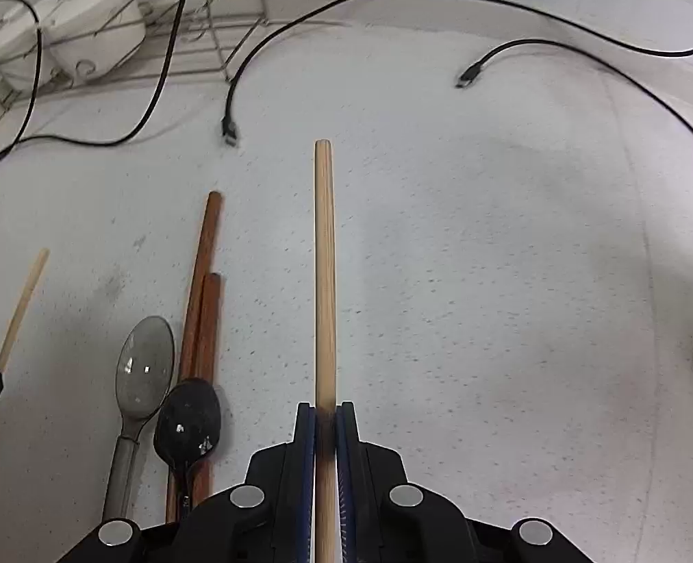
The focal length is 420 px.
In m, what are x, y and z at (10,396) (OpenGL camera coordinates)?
(-0.203, -0.066, -0.188)

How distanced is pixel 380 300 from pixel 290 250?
0.054m

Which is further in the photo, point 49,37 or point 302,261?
point 49,37

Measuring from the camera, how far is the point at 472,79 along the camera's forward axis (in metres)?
0.269

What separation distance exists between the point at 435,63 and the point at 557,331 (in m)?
0.214

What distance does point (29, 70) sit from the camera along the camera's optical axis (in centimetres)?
28.1

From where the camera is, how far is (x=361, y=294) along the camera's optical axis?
0.201m

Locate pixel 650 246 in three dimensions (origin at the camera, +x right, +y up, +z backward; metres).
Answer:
(0.182, 0.025, -0.203)

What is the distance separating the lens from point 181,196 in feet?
0.787

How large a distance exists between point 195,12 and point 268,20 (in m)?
0.073

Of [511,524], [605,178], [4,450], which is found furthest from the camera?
[605,178]

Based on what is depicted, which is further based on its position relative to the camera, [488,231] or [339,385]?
[488,231]

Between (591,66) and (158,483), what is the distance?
42.7cm

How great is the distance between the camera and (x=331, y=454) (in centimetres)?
11.7

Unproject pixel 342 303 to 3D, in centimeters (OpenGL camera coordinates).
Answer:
(-0.2, -1.0, -19.9)

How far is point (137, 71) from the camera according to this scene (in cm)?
31.6

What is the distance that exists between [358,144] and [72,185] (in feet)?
0.686

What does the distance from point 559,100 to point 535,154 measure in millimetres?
71

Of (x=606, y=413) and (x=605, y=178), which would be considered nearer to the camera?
(x=606, y=413)

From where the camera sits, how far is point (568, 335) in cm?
18.3

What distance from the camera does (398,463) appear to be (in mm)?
92

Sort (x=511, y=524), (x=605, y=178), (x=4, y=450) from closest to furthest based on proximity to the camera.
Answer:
1. (x=511, y=524)
2. (x=4, y=450)
3. (x=605, y=178)

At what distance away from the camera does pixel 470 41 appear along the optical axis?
0.973 feet
